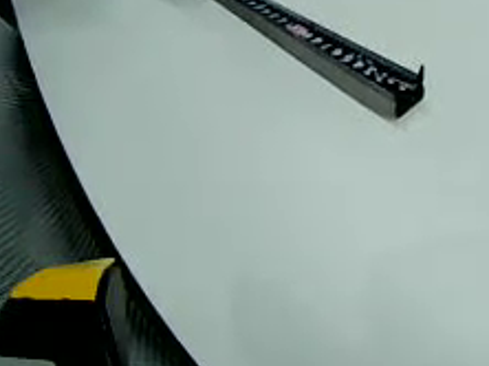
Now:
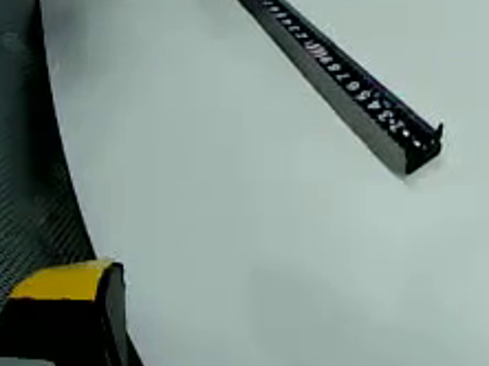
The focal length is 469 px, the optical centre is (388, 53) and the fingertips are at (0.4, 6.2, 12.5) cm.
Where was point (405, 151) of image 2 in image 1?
[393, 95]
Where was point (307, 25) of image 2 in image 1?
[285, 11]
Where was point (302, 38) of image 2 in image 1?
[283, 22]
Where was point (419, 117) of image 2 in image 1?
[401, 66]
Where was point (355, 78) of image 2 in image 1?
[337, 46]
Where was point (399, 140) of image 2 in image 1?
[386, 87]
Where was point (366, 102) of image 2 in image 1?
[351, 63]
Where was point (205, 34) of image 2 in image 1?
[187, 33]
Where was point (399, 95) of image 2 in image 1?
[380, 54]
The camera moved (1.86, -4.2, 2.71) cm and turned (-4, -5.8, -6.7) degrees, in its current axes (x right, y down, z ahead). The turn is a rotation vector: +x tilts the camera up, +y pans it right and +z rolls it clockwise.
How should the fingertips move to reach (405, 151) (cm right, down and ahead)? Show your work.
Same point in image 1: (393, 95)
Lens distortion: small
Corrected for the turn = (393, 95) rotated by (4, 5.8, 6.7) degrees = (437, 65)
Disparity in y = 65 − 151 = -86 px
Pixels from centre = 65 − 53 = 12 px
Depth = (focal length × move down − pixels from centre × move ahead) ÷ disparity = (469 × (-4.2) − 12 × 2.71) ÷ (-86) = (-1969.8 − 32.52) ÷ (-86) = -2002.32 ÷ (-86) = 23.3 cm
Right of the camera = (x − centre x) × depth ÷ focal length = (405 − 388) × 23.3 ÷ 469 = 0.8 cm
Down from the camera = (y − centre y) × depth ÷ focal length = (151 − 53) × 23.3 ÷ 469 = 4.9 cm
Offset = (right, down, depth) − fingertips = (0.8, 4.9, 23.3) − (0.4, 6.2, 12.5) = (0.4, -1.3, 10.8) cm
Between the fingers? no
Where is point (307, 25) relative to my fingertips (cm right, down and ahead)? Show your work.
Same point in image 1: (285, 11)
Lens distortion: small
Corrected for the turn = (285, 11) rotated by (4, 5.8, 6.7) degrees = (340, -30)
Disparity in y = -30 − 25 = -55 px
Pixels from centre = -30 − 53 = -83 px
Depth = (focal length × move down − pixels from centre × move ahead) ÷ disparity = (469 × (-4.2) − (-83) × 2.71) ÷ (-55) = (-1969.8 − (-224.93)) ÷ (-55) = -1744.87 ÷ (-55) = 31.7 cm
Right of the camera = (x − centre x) × depth ÷ focal length = (307 − 388) × 31.7 ÷ 469 = -5.5 cm
Down from the camera = (y − centre y) × depth ÷ focal length = (25 − 53) × 31.7 ÷ 469 = -1.9 cm
Offset = (right, down, depth) − fingertips = (-5.5, -1.9, 31.7) − (0.4, 6.2, 12.5) = (-5.9, -8.1, 19.2) cm
Between the fingers? no
